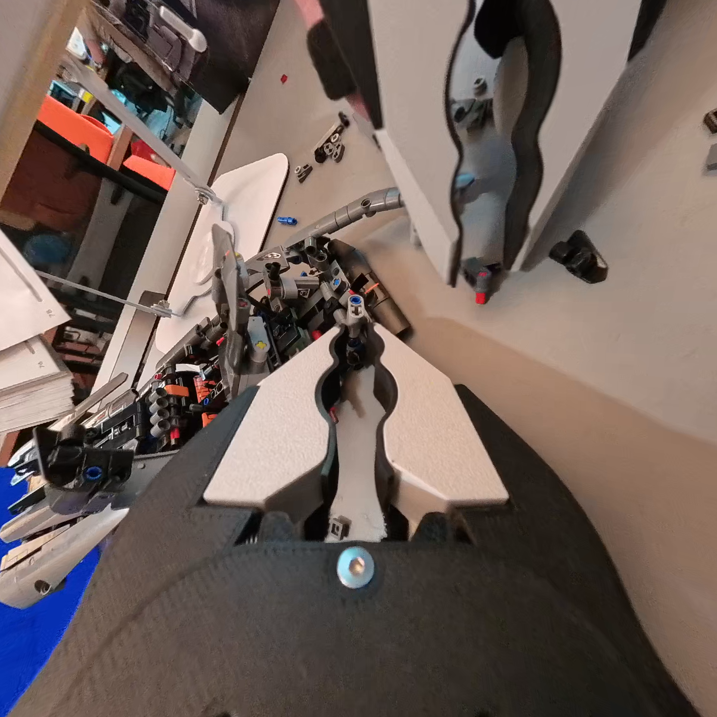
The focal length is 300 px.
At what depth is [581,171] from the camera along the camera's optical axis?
13.3cm

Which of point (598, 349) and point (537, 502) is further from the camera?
point (598, 349)

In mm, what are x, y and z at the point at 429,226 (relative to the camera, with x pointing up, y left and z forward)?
(49, -27, 112)

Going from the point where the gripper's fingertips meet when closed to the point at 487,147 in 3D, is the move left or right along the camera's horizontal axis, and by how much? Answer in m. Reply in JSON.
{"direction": "right", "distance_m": 0.070}

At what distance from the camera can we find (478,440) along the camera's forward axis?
0.249 ft

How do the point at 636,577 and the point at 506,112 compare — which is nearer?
the point at 636,577

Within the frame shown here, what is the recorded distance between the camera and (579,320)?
12.0 cm

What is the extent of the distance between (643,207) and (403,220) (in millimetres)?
112

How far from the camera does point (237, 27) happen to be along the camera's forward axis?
37.8 centimetres

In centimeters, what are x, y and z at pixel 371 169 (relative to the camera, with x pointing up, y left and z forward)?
(13.6, -0.9, 21.5)

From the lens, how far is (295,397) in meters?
0.090

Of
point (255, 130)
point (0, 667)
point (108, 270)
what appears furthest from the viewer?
point (108, 270)

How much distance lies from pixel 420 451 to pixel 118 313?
1.265 meters

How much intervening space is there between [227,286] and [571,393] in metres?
0.150

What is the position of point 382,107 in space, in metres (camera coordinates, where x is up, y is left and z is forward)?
(0.074, -0.007, 0.088)

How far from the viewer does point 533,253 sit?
0.136 m

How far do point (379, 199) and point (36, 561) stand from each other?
294 mm

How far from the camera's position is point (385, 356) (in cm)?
10.8

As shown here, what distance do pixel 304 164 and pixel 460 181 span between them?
0.168 metres

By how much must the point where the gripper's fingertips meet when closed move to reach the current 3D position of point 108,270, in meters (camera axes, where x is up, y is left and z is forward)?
(0.286, 0.855, 0.878)

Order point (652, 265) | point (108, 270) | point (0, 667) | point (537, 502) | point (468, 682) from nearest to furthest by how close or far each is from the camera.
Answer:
point (468, 682) < point (537, 502) < point (652, 265) < point (0, 667) < point (108, 270)

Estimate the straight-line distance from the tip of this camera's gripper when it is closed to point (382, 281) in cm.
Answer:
4.8

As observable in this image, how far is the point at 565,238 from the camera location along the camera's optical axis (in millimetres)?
130

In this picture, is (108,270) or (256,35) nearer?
(256,35)

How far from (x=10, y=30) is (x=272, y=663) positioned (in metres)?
0.317

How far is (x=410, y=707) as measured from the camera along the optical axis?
37 millimetres

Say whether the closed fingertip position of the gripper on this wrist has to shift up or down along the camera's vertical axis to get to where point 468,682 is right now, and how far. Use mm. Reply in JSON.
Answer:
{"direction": "down", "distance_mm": 57}
